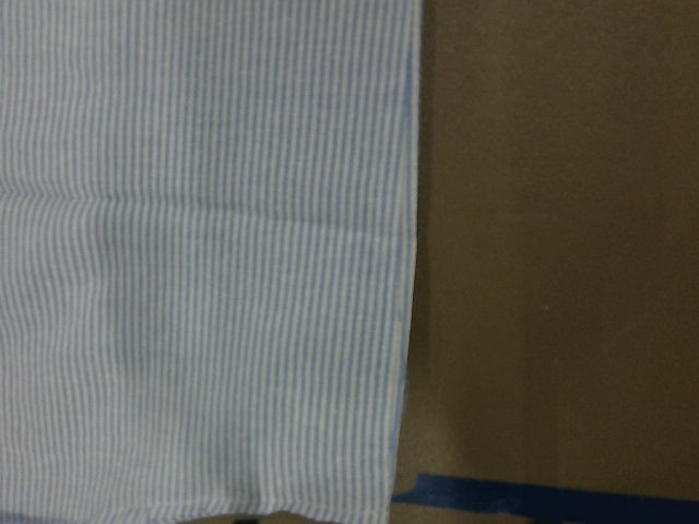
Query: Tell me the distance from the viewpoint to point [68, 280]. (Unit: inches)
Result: 6.1
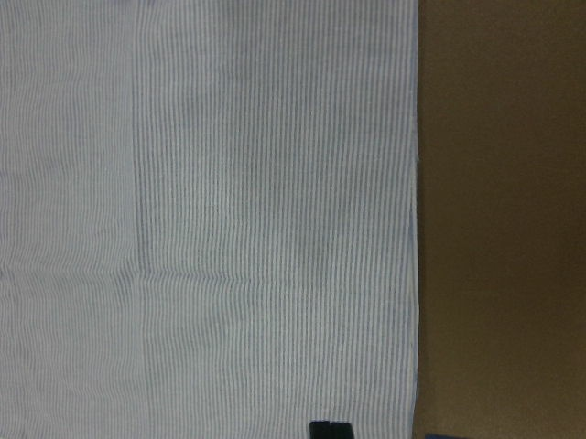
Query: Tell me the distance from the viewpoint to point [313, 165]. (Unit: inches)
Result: 8.6
